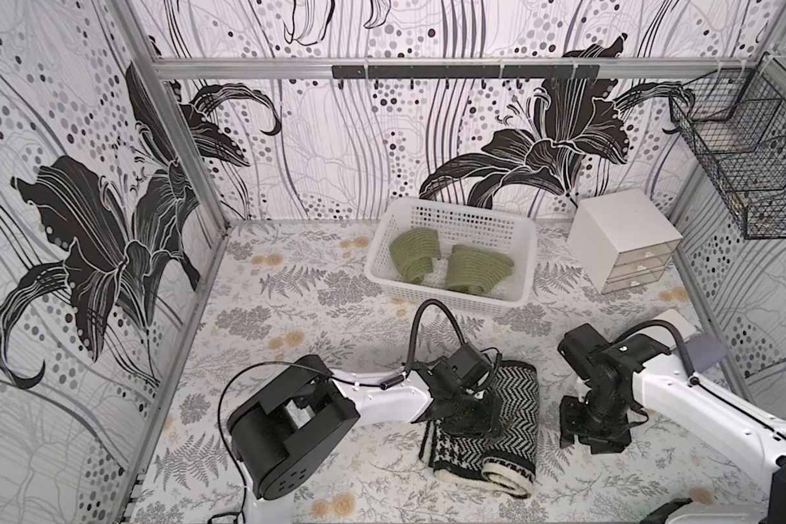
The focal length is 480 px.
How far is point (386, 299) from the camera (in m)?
1.08
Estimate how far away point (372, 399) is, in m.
0.55
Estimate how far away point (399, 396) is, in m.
0.59
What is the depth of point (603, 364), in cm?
62.2
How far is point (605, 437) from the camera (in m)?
0.72
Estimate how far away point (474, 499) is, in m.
0.82
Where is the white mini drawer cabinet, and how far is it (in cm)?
(622, 240), 99.9 cm
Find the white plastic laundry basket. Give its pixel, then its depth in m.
(488, 256), 1.053 m
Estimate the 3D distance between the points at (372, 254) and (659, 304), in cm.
65.3
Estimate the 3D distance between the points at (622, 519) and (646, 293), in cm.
50.0
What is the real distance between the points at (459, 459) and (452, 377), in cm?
18.7
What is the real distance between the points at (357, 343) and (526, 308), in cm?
38.0
